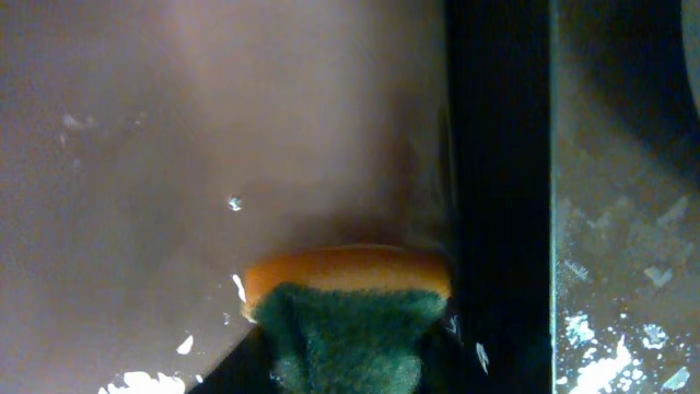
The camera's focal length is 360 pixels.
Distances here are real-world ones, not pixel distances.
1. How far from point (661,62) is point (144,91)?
Approximately 13.8 centimeters
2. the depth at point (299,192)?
Approximately 9.9 centimeters
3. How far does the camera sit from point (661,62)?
Approximately 9.2 centimeters
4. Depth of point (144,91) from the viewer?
Approximately 9.7 centimeters
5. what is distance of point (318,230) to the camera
Approximately 10.1 centimeters
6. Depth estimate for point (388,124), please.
Approximately 9.6 centimeters
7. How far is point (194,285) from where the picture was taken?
Approximately 10.4 centimeters
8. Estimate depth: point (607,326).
Approximately 10.3 centimeters
